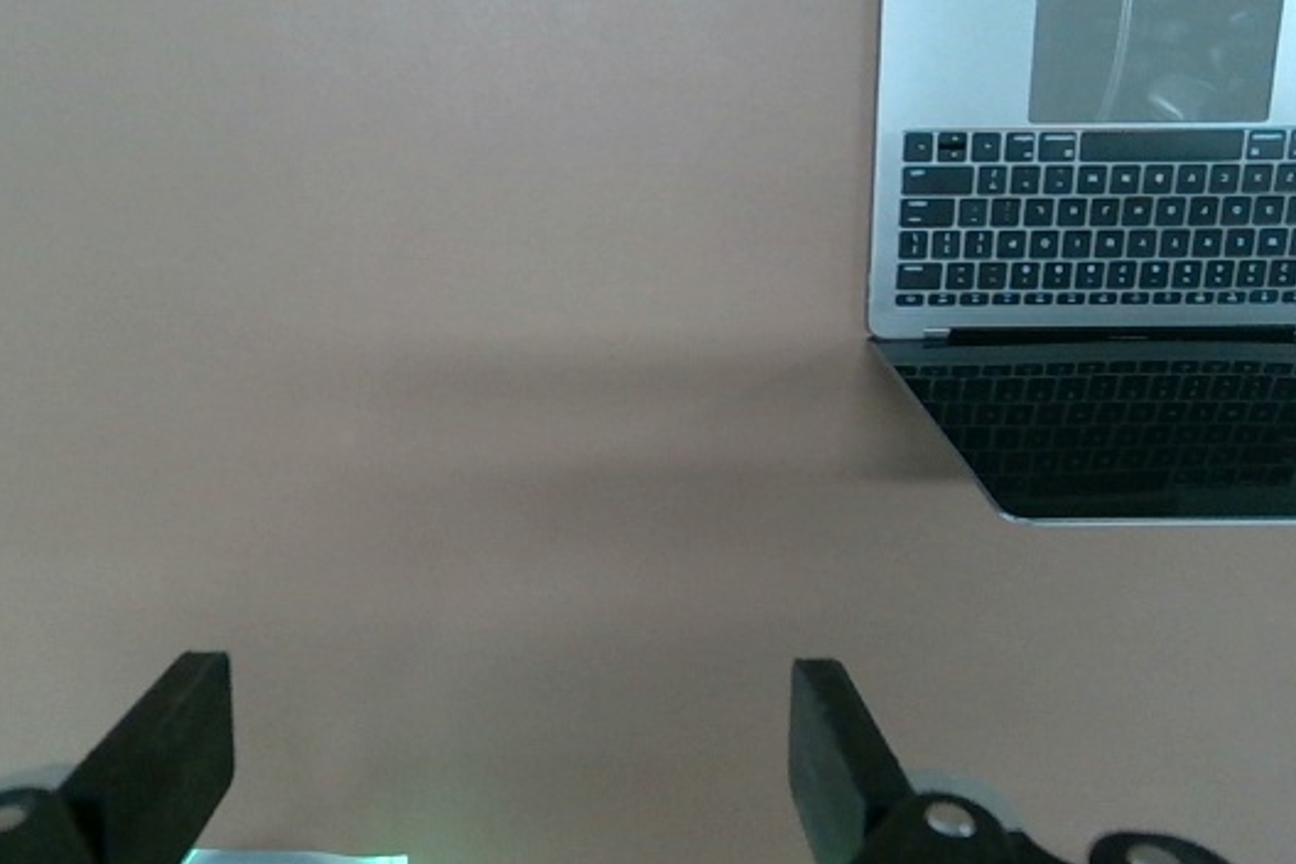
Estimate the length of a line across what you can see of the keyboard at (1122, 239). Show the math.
Actual size: about 9.9 cm
Edge pixels: (1122, 131), (1122, 303)
Size in pixels = 303 - 131 = 172 px
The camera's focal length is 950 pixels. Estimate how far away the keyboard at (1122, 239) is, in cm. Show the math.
Depth = focal length * actual size / size in pixels = 950 * 9.9 / 172 = 54.7 cm
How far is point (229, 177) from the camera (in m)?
0.55
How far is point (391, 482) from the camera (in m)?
0.58
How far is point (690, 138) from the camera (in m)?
0.54
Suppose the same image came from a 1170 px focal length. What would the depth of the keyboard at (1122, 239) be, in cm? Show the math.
Depth = focal length * actual size / size in pixels = 1170 * 9.9 / 172 = 67.3 cm
